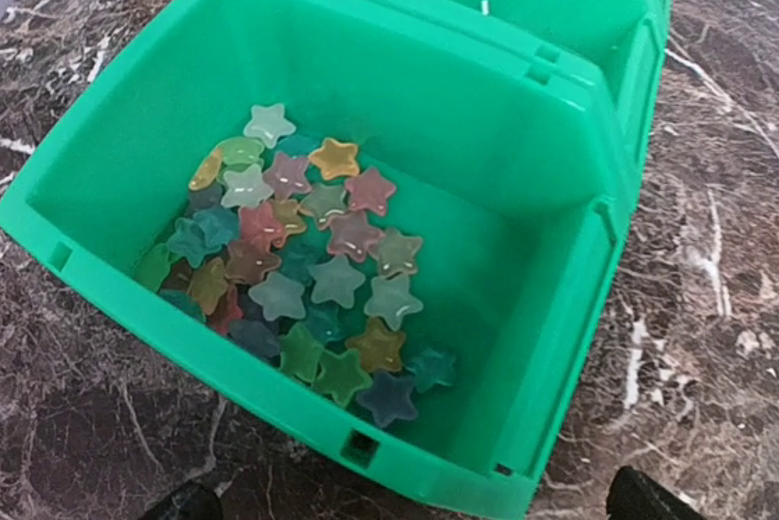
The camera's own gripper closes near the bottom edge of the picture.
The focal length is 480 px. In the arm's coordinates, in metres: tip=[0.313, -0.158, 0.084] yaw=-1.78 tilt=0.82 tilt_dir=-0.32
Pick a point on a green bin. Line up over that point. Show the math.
Green bin: pixel (389, 457)
Where the gripper would land: (416, 510)
Gap right in the image: about -0.006 m
Gap up in the image: about 0.012 m
Image right, in the arm's axes = (cos(yaw), sin(yaw)) = (cos(-1.78), sin(-1.78)) = (-0.208, -0.978)
Image up, in the arm's axes = (-sin(yaw), cos(yaw)) = (0.978, -0.208)
Move = gap right * image right + gap up * image up = -0.006 * (-0.208, -0.978) + 0.012 * (0.978, -0.208) = (0.013, 0.003) m
Target = tip + move = (0.313, -0.158) + (0.013, 0.003) = (0.326, -0.155) m
Distance to move = sqrt(0.013^2 + 0.003^2) = 0.013 m
Lined up before the move (within 0.02 m)? 0.013 < 0.02, so yes
